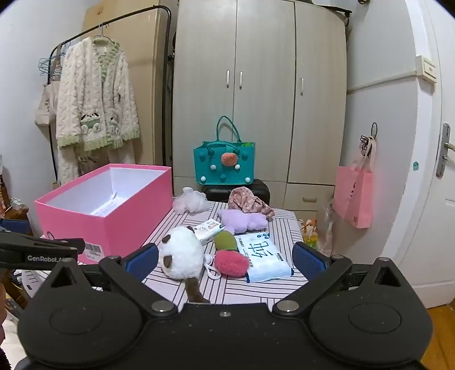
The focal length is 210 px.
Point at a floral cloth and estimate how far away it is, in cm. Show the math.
Location: (250, 203)
Endpoints: (229, 196), (270, 207)
Size in pixels = √((270 - 229)² + (207 - 196)²) = 42 px
Real size ≈ 9.8 cm
Distance = focal length × real size / size in pixels = 210 × 9.8 / 42 = 49.0 cm
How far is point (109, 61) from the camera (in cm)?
87.4
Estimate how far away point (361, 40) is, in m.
0.775
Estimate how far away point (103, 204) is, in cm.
52.3
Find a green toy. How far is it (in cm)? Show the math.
Location: (226, 240)
Endpoints: (213, 240), (236, 240)
Size in pixels = 236 - 213 = 23 px
Real size ≈ 4.1 cm
Distance = focal length × real size / size in pixels = 210 × 4.1 / 23 = 37.4 cm
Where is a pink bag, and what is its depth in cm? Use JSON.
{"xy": [354, 196], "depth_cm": 86.6}
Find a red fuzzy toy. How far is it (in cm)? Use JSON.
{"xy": [230, 263], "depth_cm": 30.3}
